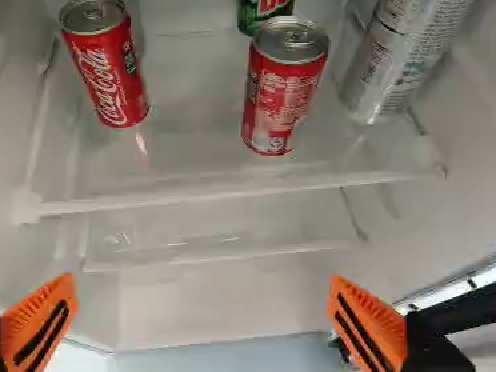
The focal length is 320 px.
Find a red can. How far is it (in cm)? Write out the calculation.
Location: (96, 22)
Edge pixels: (78, 68), (135, 54)
Apparent size = sqrt((135 - 78)^2 + (68 - 54)^2) = 59 px
Real size: about 5.0 cm
Distance = focal length * real size / apparent size = 320 * 5.0 / 59 = 27.1 cm
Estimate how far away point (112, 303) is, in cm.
58.3
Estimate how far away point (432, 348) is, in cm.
11.6
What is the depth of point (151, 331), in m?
0.60
